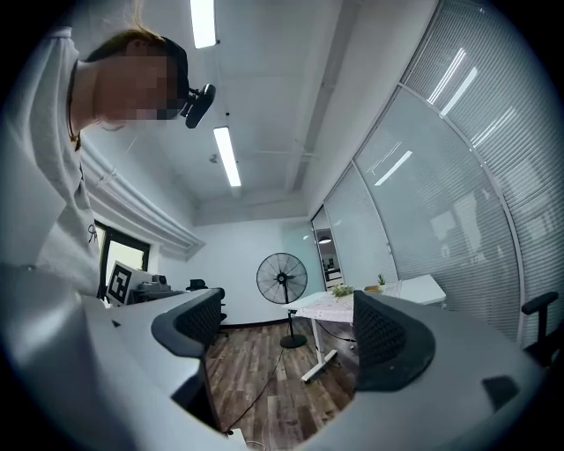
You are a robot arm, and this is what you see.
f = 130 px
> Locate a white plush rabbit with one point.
I can't see the white plush rabbit here.
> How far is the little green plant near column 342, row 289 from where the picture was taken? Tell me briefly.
1.09 m.
